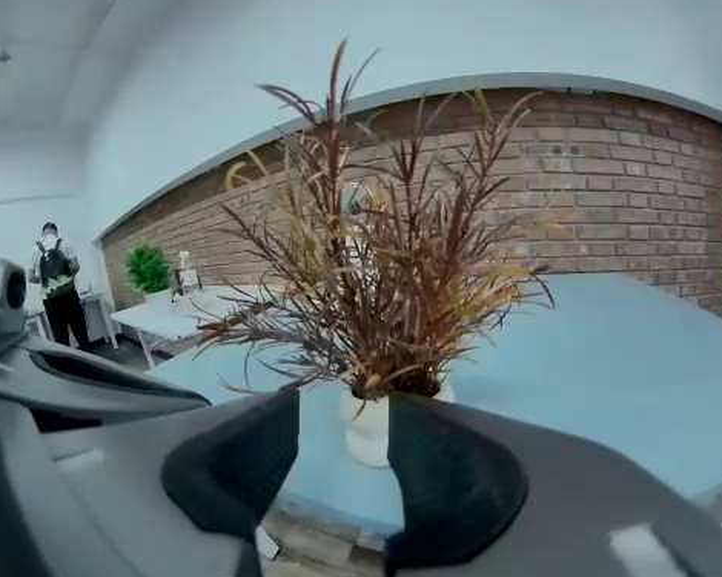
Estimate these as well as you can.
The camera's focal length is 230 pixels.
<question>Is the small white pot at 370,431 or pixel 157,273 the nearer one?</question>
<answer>The small white pot at 370,431.</answer>
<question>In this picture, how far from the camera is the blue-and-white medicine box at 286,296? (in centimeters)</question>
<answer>Blue-and-white medicine box not visible.</answer>
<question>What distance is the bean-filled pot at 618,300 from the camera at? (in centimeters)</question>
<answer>Bean-filled pot not found.</answer>
